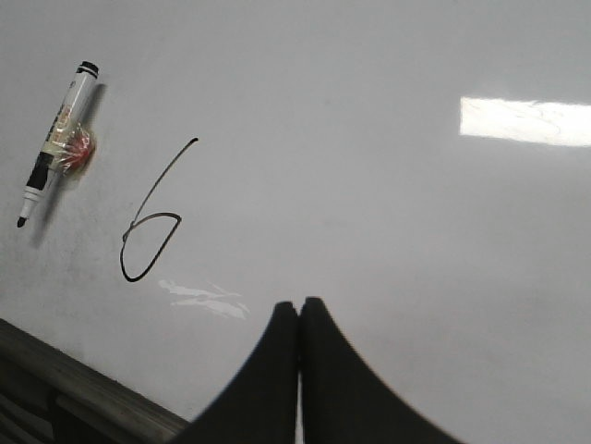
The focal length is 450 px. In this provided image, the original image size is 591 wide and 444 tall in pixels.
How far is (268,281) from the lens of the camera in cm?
26.4

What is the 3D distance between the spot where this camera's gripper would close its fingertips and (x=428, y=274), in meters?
0.126

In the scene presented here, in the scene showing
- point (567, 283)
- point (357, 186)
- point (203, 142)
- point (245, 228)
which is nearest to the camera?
point (567, 283)

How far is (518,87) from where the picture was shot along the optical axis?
232mm

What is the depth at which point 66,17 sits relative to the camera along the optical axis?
45.8 cm

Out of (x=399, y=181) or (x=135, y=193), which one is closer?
(x=399, y=181)

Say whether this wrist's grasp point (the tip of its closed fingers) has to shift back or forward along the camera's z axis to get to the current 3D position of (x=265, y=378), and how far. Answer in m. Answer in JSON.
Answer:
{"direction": "back", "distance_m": 0.039}

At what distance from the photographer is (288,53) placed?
30.9 cm

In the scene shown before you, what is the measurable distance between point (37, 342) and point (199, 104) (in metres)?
0.208

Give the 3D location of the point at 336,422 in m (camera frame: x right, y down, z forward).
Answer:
(0.005, 0.030, 0.065)

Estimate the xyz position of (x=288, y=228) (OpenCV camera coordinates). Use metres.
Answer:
(-0.006, 0.009, 0.269)

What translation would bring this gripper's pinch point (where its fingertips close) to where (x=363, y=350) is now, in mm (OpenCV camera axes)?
(32, 38, 111)

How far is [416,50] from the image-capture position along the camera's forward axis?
26.5 cm

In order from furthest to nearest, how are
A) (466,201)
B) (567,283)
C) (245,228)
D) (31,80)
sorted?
(31,80) → (245,228) → (466,201) → (567,283)

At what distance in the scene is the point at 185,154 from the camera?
0.324 metres

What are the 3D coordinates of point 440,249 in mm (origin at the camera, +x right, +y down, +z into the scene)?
(71, 18, 227)

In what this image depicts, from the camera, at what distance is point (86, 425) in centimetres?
29.0

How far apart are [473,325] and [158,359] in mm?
186

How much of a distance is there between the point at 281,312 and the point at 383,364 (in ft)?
0.444

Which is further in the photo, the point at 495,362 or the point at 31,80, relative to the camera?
the point at 31,80

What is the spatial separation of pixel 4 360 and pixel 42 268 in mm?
70

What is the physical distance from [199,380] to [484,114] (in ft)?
0.709

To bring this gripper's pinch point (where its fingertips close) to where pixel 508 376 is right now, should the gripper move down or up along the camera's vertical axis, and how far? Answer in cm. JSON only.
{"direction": "down", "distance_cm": 4.0}

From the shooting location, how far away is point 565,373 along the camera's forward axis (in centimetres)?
19.2

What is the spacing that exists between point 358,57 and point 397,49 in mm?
24

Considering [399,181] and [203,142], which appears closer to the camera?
[399,181]

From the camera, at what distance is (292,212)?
0.889ft
